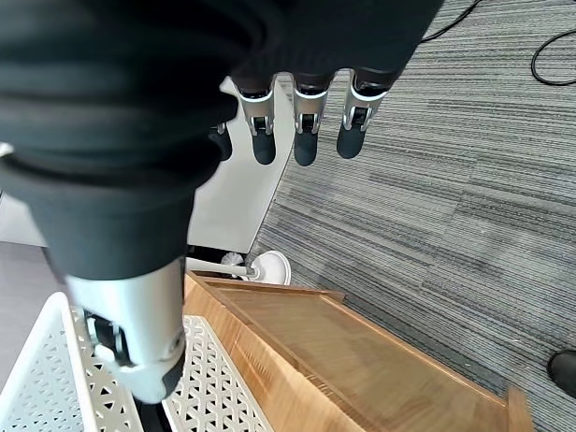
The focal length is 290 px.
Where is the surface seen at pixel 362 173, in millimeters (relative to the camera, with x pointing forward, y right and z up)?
(758, 187, 107)

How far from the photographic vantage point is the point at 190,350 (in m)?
0.226

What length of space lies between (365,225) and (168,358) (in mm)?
673

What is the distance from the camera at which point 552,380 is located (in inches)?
18.45

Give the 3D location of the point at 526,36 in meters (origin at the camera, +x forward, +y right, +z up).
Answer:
(0.626, 0.482, 0.363)

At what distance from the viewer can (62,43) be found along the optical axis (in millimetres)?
38

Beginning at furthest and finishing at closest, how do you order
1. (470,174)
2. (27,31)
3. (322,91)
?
(470,174), (322,91), (27,31)

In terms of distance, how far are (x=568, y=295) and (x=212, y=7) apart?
662 millimetres

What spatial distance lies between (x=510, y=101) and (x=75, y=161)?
769 millimetres

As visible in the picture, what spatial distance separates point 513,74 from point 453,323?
20.08 inches

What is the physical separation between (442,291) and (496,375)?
0.158 metres

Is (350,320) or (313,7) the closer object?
(313,7)

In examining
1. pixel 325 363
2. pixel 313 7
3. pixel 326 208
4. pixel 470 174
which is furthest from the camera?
pixel 326 208

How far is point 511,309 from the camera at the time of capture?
524mm

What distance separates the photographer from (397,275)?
2.107 ft

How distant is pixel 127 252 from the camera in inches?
2.42

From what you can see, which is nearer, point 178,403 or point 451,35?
point 178,403

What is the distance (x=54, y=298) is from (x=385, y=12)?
0.901ft

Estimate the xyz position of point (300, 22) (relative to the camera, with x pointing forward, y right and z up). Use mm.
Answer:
(70, 3, 44)

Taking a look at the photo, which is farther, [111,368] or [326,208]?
[326,208]

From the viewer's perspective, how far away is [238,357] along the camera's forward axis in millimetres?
263

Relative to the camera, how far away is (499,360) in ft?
1.683

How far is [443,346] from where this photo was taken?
22.14 inches
